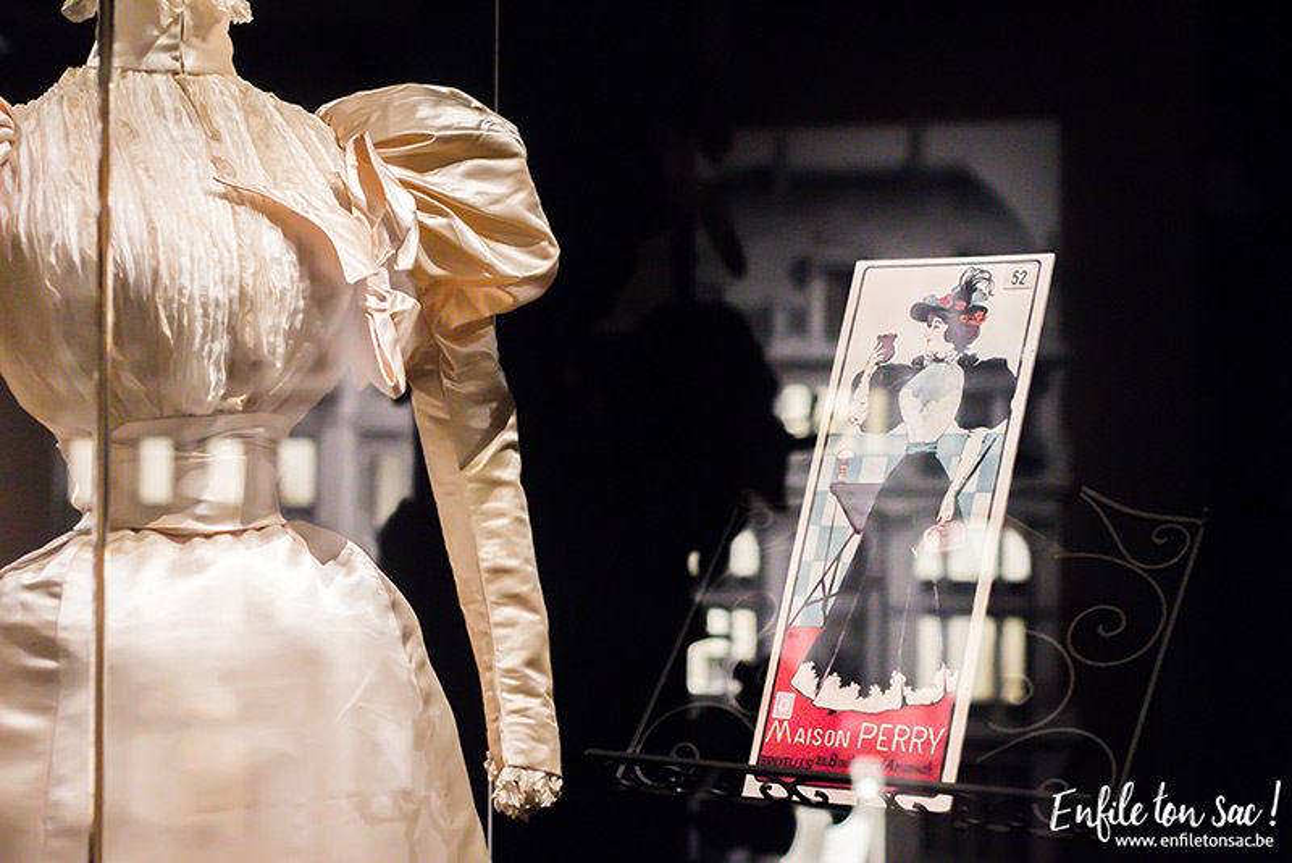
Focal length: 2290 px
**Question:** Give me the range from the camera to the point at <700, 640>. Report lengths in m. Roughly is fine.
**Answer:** About 2.15 metres from the camera.

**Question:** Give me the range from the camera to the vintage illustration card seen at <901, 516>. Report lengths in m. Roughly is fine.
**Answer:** About 2.03 metres from the camera.

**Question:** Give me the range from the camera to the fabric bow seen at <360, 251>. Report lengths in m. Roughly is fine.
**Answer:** About 1.80 metres from the camera.

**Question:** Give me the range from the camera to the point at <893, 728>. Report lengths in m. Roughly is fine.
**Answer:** About 1.99 metres from the camera.

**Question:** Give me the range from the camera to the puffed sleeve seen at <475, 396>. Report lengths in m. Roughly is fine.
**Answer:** About 1.93 metres from the camera.

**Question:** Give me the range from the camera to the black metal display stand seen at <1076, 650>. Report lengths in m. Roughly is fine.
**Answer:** About 1.98 metres from the camera.

